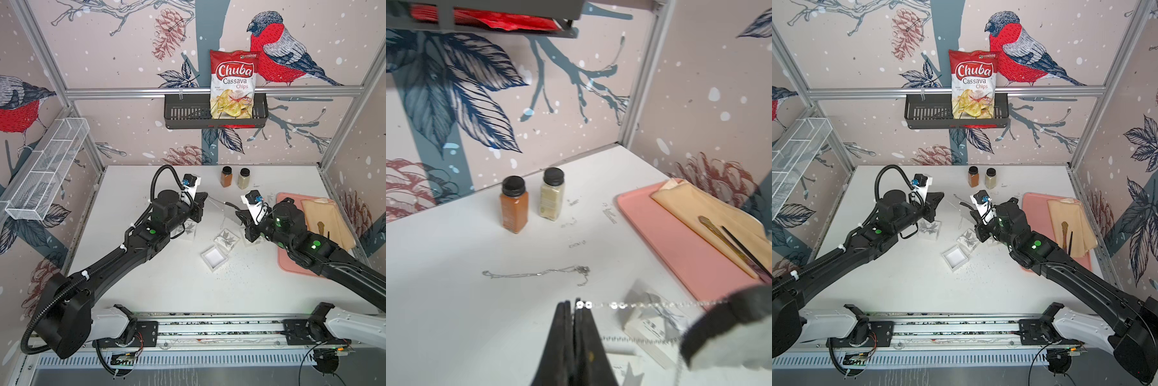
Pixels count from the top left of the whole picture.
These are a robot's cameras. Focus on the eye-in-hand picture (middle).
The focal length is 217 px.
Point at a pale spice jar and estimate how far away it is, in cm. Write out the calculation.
Pixel: (552, 197)
Endpoints: (548, 219), (555, 167)
Size in the image = sqrt((555 - 548)^2 + (219 - 167)^2) = 52 px
True size: about 11.1 cm
Depth = focal length * true size / size in the image = 217 * 11.1 / 52 = 46.3 cm
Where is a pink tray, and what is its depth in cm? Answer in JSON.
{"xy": [681, 241], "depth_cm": 48.7}
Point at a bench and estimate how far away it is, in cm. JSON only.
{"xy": [397, 300], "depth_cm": 32.7}
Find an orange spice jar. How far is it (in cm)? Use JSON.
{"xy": [515, 207], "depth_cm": 39.8}
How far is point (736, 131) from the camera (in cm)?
56.9
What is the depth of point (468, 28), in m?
0.26
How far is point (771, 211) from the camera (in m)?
0.57
